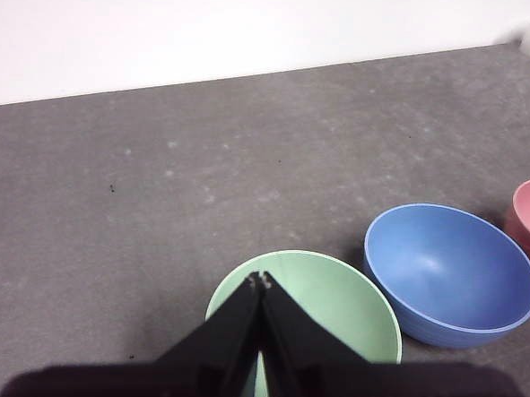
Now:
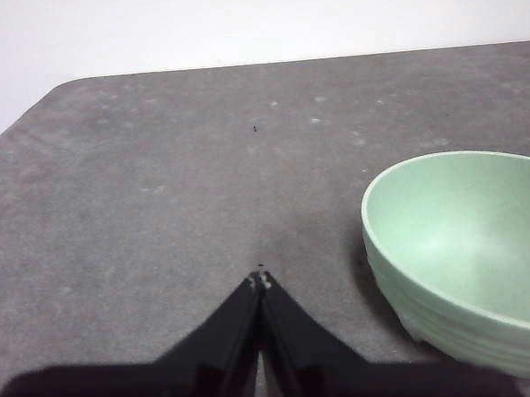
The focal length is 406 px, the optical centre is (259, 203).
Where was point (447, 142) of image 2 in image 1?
[278, 194]
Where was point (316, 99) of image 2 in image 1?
[168, 143]
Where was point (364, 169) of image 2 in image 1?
[214, 233]
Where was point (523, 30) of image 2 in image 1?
[341, 53]
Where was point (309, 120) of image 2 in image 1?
[164, 173]
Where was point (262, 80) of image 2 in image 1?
[113, 117]
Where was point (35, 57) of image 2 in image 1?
out of view
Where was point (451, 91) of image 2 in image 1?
[283, 131]
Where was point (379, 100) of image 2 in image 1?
[225, 144]
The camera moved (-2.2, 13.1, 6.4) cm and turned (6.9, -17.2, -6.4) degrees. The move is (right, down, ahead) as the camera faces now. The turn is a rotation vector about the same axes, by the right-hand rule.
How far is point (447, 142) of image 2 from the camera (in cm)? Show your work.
In image 1: (278, 194)
Lens distortion: small
With the camera's turn undone = (278, 194) rotated by (-6.9, 17.2, 6.4) degrees = (404, 254)
Shift in y = 254 - 142 = 112 px
Pixels from centre = 254 - 203 = 51 px
Depth = (focal length * move down - pixels from centre * move ahead) / shift = (406 * 13.1 - 51 * 6.4) / 112 = (5318.6 - 326.4) / 112 = 4992.2 / 112 = 44.6 cm
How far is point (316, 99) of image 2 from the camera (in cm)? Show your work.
In image 1: (168, 143)
Lens distortion: small
With the camera's turn undone = (168, 143) rotated by (-6.9, 17.2, 6.4) degrees = (296, 191)
Shift in y = 191 - 99 = 92 px
Pixels from centre = 191 - 203 = -12 px
Depth = (focal length * move down - pixels from centre * move ahead) / shift = (406 * 13.1 - (-12) * 6.4) / 92 = (5318.6 - (-76.8)) / 92 = 5395.4 / 92 = 58.6 cm
